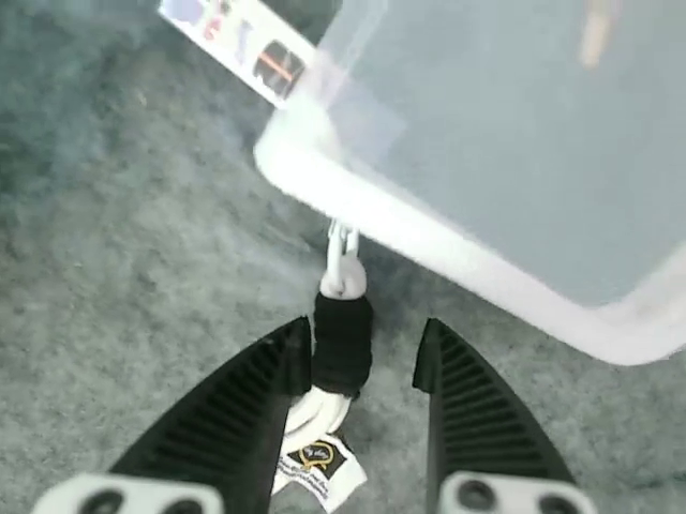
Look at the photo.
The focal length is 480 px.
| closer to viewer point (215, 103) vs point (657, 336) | point (215, 103) |
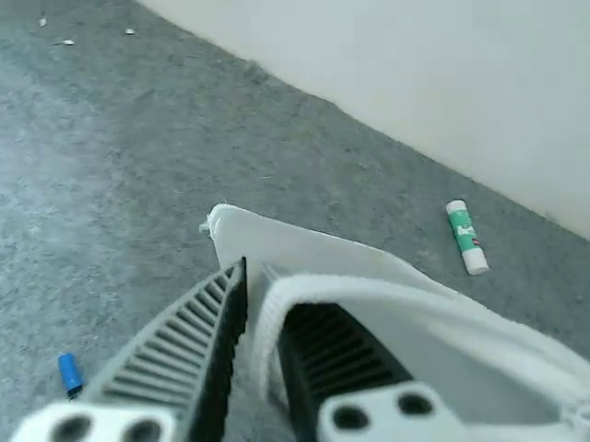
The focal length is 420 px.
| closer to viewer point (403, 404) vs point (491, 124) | point (403, 404) |
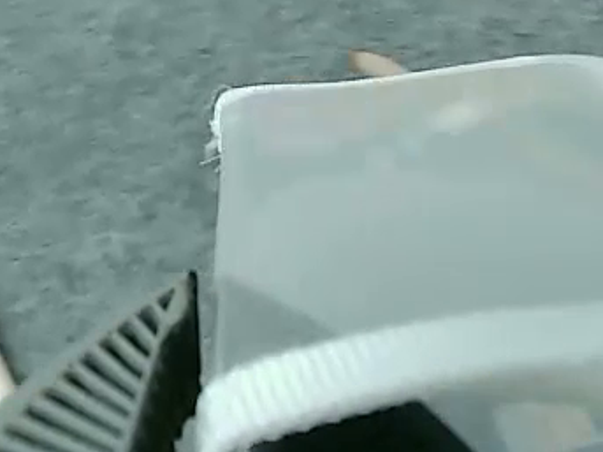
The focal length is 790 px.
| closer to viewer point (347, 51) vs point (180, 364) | point (180, 364) |
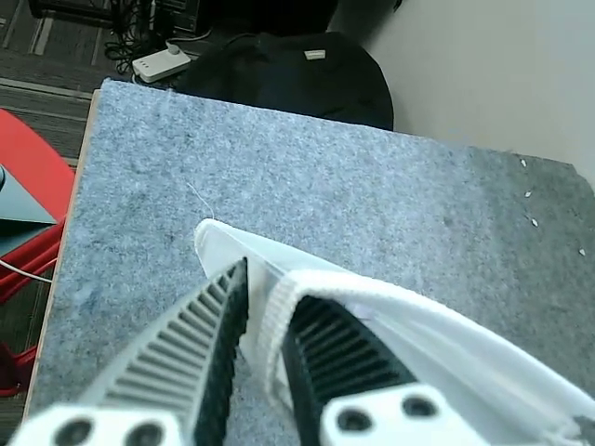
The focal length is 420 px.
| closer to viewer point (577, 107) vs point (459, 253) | point (459, 253) |
